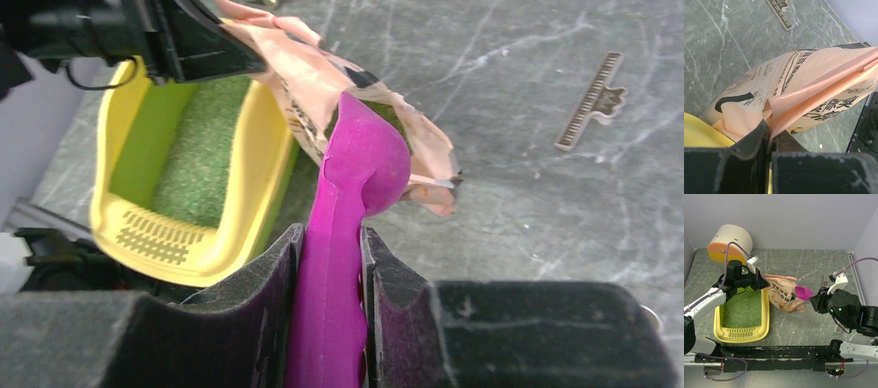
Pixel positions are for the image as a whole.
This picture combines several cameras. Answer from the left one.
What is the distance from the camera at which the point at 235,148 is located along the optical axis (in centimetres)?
40.9

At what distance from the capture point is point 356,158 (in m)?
0.171

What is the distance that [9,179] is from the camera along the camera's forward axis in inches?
25.89

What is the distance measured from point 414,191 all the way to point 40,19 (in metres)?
0.403

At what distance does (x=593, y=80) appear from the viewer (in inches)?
17.82

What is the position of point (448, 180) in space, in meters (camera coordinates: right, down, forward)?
(0.091, -0.011, 0.318)

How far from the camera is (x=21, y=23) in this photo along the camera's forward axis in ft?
0.930

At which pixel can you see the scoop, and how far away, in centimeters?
[359, 161], 17.1 centimeters

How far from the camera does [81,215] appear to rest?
0.631 metres

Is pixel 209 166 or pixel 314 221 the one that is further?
pixel 209 166

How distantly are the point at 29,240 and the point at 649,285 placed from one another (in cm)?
74.7

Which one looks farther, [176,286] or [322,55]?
[176,286]

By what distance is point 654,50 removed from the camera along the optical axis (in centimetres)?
44.9

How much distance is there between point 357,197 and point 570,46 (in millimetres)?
489

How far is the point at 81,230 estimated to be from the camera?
2.036 feet

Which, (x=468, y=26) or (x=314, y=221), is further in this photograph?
(x=468, y=26)

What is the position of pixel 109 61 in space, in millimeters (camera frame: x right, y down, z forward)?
(-221, -121, 320)

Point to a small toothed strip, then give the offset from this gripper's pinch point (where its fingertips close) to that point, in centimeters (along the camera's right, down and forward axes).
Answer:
(593, 101), offset (32.0, -13.5, 29.5)

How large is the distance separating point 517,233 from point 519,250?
0.021 m
